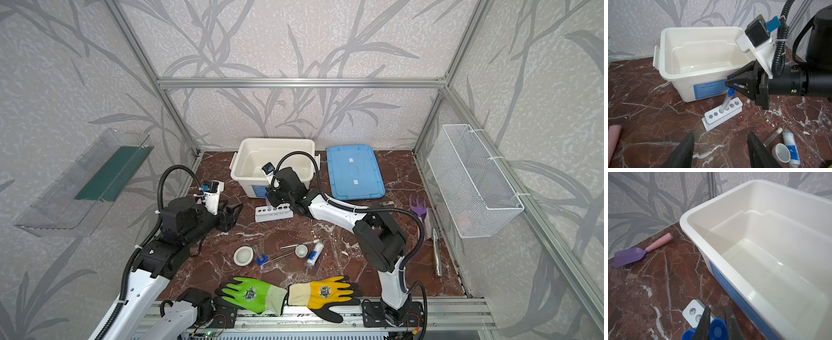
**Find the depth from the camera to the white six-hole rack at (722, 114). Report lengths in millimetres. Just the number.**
315

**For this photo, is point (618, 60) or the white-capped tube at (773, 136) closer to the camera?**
white-capped tube at (773, 136)

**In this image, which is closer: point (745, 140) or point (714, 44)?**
point (745, 140)

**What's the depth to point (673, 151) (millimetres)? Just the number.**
70

